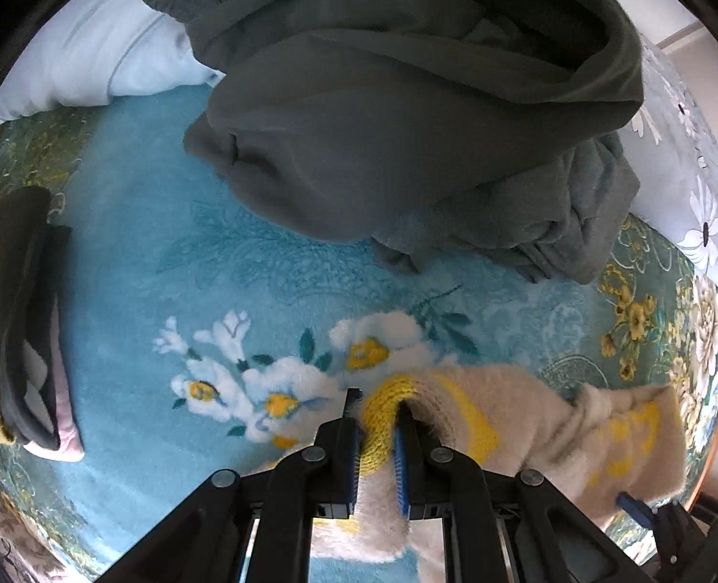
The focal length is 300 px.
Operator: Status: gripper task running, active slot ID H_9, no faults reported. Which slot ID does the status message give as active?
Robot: H_9
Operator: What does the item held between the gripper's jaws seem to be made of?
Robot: It seems to be made of soft, fuzzy knit fabric.
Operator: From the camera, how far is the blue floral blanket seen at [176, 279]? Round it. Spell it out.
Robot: Nineteen centimetres.
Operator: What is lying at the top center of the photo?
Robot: A crumpled dark grey garment or cloth
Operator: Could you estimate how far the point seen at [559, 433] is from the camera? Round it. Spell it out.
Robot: Eighteen centimetres.
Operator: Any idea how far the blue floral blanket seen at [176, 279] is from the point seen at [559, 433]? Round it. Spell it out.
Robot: Thirty-three centimetres.
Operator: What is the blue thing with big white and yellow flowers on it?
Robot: A floral blanket
